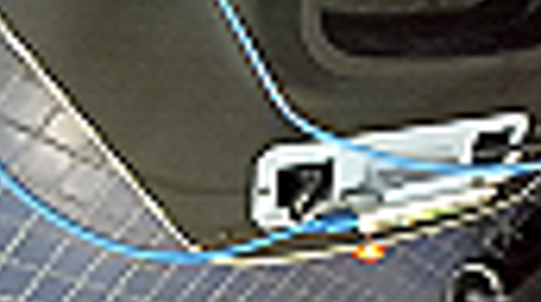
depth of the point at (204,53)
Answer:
about 28.2 centimetres
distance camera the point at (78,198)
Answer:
about 65.7 centimetres
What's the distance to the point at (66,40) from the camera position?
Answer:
about 25.1 centimetres
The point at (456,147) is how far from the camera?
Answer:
about 38.4 centimetres
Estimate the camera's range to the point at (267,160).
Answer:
about 32.0 centimetres
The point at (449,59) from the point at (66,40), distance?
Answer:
about 20.2 centimetres
